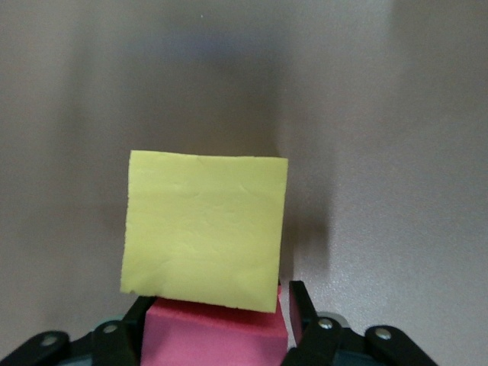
(1) Relative to the TCP, is the pink block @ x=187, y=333 off to the right? (Y/N)
Solution: N.
